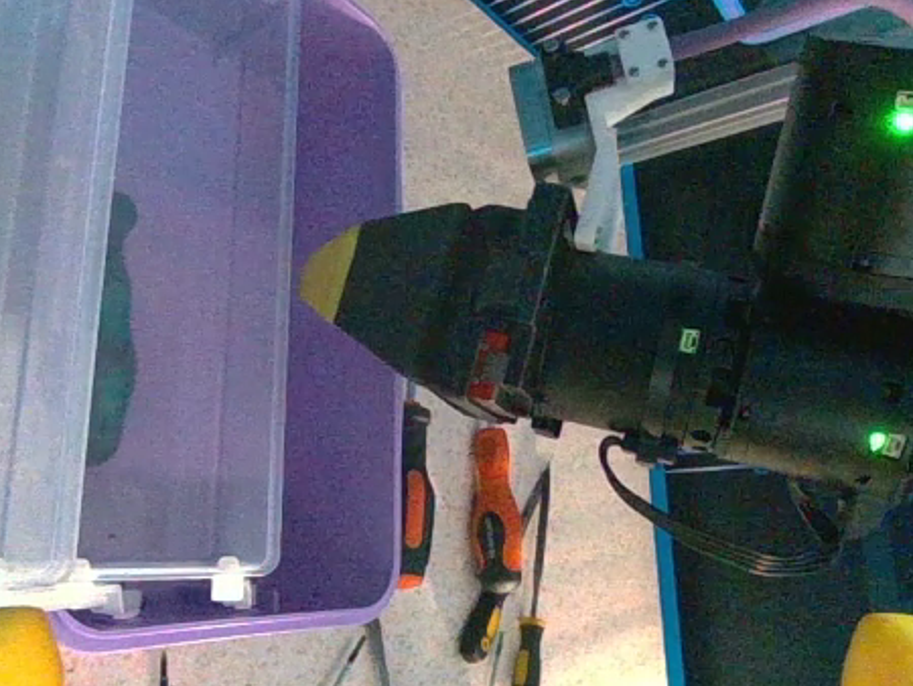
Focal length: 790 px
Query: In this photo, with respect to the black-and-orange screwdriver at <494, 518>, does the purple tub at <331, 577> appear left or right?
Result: left
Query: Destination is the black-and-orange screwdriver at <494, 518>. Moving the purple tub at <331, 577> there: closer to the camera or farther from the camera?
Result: farther
